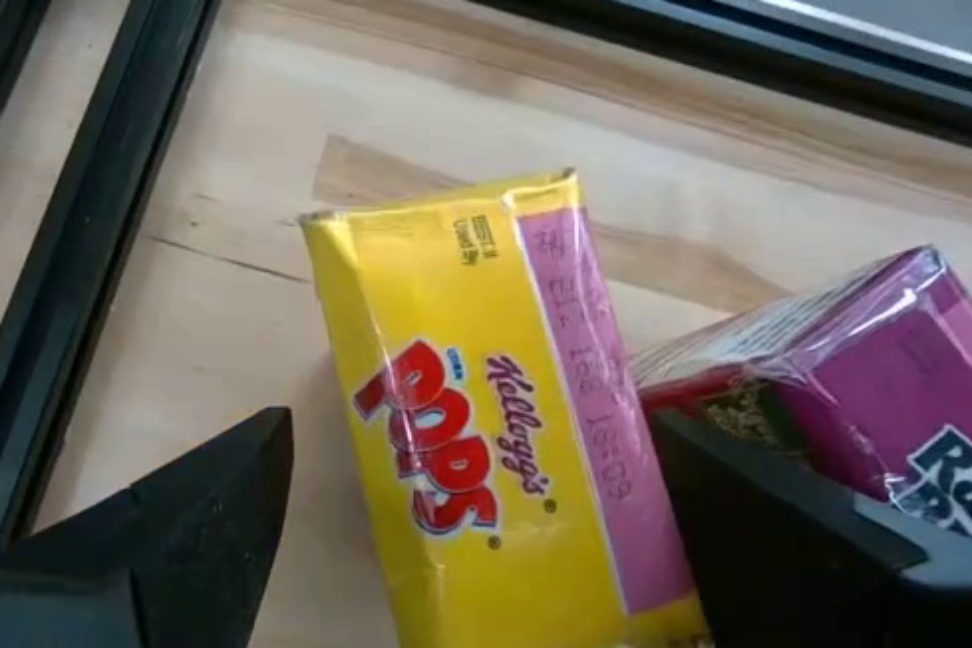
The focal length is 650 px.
Report the depth value at the yellow box at column 535, row 567.
A. 1.7 inches B. 3.3 inches
-> B
Could you estimate how far the magenta Raisin Bran box at column 861, row 374 is from the fingertips of the gripper?
A. 2.4 inches B. 3.4 inches
-> A
how far is the yellow box at column 535, row 567 off the gripper centerline, left or right?
-> right 0.2 inches
